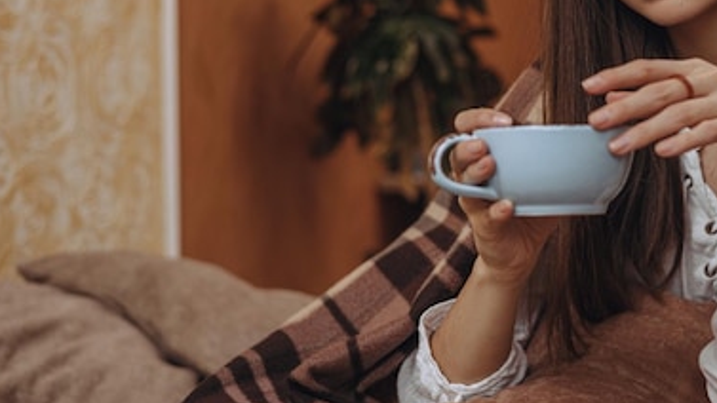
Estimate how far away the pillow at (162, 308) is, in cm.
175.9
